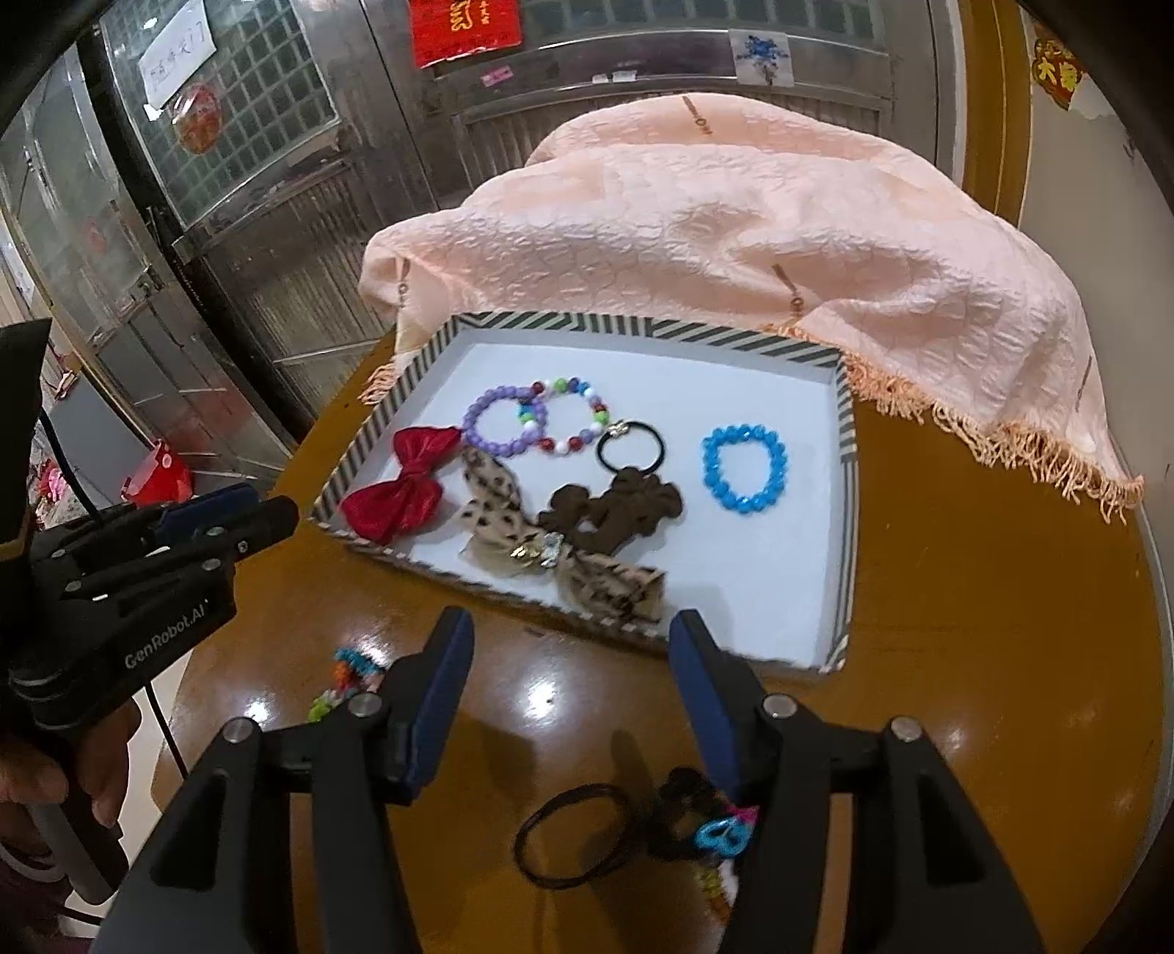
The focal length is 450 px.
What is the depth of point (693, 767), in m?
0.184
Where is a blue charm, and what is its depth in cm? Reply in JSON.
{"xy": [748, 432], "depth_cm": 27.9}
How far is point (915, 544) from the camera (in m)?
0.218
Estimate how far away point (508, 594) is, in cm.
21.9
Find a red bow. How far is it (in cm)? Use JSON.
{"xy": [389, 508], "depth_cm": 28.1}
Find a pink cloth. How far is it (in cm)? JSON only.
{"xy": [698, 207], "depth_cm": 30.4}
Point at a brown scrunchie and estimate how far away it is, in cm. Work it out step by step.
Position in the image: (629, 511)
Edge pixels: (550, 531), (679, 492)
Size in pixels = √((679 − 550)² + (531 − 492)²) = 135 px
Physical size ≈ 7.7 cm
Distance = focal length × physical size ÷ size in pixels = 450 × 7.7 ÷ 135 = 25.7 cm
